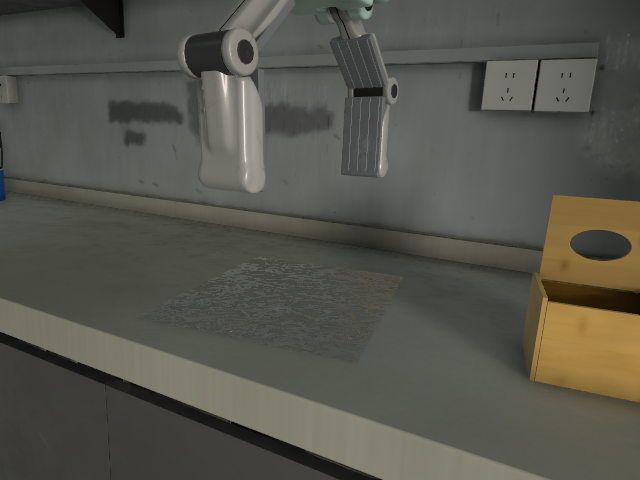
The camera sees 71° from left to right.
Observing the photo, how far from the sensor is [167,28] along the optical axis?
116.8 cm

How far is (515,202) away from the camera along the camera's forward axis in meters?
0.87

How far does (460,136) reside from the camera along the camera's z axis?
2.920 ft

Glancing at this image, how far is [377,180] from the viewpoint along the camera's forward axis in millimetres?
983

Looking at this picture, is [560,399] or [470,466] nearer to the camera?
[470,466]

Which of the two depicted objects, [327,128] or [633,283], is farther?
[327,128]

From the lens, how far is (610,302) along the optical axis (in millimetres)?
503

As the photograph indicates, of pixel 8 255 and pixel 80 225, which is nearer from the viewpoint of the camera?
pixel 8 255

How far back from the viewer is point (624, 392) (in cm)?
42.8

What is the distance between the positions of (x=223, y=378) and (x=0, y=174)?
4.307 feet

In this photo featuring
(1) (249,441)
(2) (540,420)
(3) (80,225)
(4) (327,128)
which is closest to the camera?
(2) (540,420)

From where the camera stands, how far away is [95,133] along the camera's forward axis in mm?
1356

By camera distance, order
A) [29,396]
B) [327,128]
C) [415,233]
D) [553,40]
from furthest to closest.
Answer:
[327,128] > [415,233] > [553,40] > [29,396]

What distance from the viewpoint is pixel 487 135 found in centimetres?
86.8

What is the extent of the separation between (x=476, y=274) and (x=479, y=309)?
0.20 metres

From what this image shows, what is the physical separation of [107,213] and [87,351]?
82.1 cm

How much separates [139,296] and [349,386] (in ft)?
1.17

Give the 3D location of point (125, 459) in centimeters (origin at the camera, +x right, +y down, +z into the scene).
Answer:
(-25.2, 28.4, 57.8)

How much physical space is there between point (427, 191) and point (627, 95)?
1.231 feet

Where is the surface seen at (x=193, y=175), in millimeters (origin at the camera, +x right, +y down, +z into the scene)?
(-344, -175, 1213)

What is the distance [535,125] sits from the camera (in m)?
0.83

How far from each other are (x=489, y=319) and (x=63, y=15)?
145.5 centimetres

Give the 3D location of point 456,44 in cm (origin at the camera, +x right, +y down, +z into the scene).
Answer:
(26.4, -37.9, 86.5)
